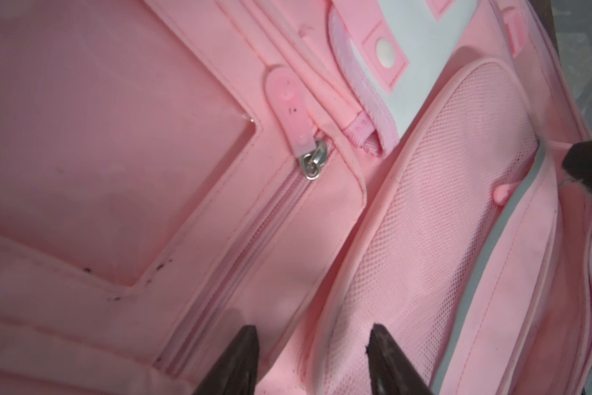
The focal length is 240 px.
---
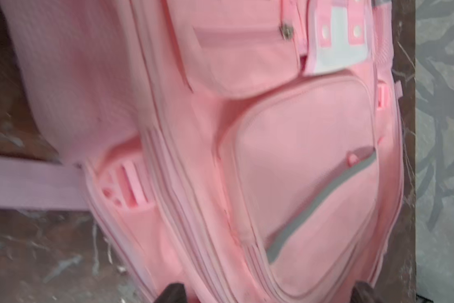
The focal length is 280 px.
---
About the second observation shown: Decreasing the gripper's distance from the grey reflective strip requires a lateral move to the right.
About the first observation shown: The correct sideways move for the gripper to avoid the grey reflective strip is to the left.
